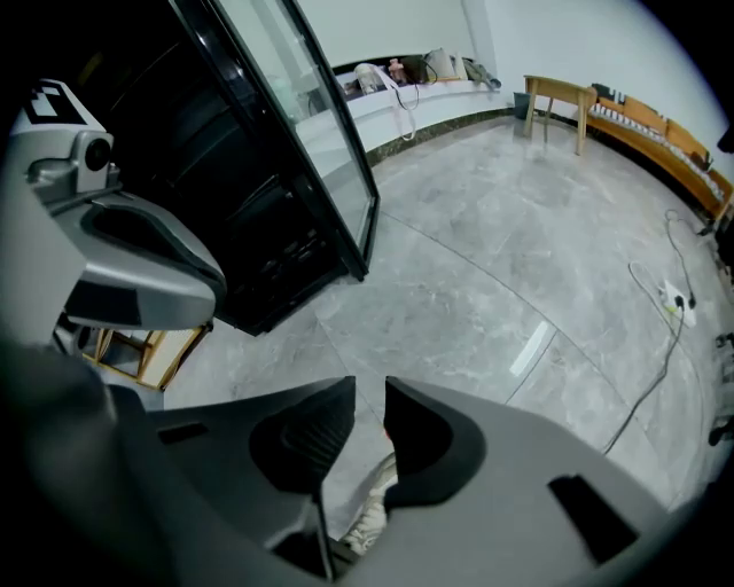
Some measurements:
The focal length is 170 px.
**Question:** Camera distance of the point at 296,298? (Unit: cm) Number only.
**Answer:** 48.2

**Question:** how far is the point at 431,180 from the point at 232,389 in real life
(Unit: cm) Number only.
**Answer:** 113.8

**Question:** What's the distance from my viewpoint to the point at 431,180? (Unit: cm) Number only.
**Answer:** 68.0

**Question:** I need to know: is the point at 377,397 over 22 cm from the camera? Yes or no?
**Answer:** yes

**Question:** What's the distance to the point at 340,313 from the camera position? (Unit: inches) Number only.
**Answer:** 18.4

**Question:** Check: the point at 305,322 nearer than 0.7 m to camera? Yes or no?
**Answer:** yes

